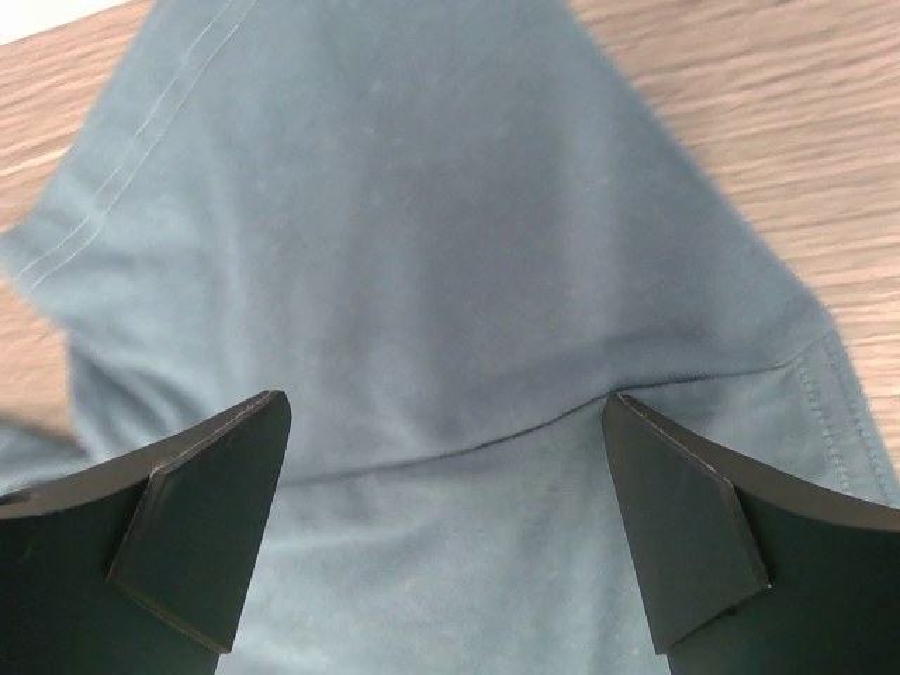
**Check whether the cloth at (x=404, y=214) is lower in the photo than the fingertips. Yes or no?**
no

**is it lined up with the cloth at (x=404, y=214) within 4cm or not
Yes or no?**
yes

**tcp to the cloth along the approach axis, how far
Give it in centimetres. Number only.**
4.7

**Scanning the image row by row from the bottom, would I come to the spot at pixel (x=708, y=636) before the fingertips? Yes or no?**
yes

